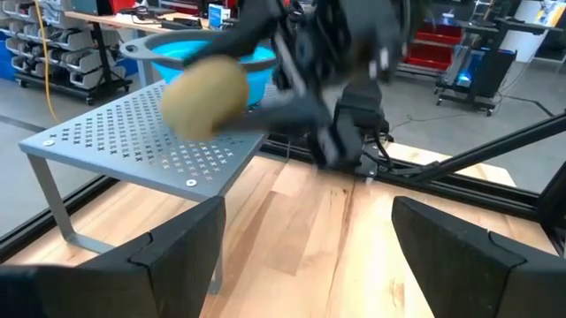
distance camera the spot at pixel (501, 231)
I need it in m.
The spot at pixel (501, 231) sits about 0.481 m away.
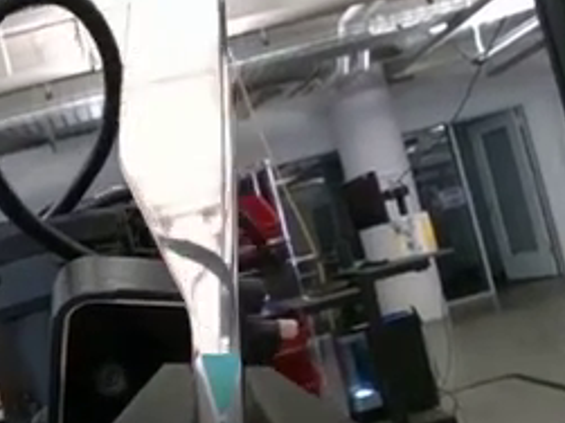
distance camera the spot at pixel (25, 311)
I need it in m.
The spot at pixel (25, 311) sits about 0.231 m away.
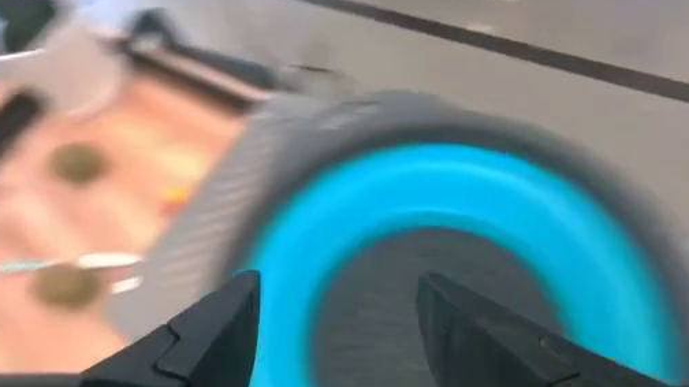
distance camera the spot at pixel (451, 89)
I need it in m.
The spot at pixel (451, 89) sits about 1.602 m away.
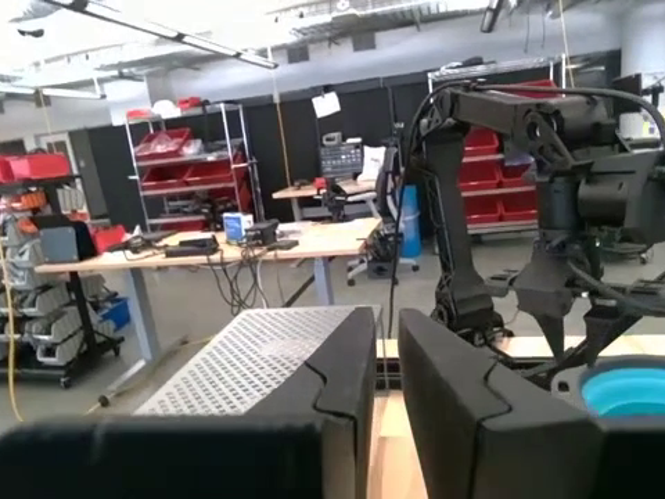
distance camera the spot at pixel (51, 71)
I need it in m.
The spot at pixel (51, 71) sits about 4.776 m away.
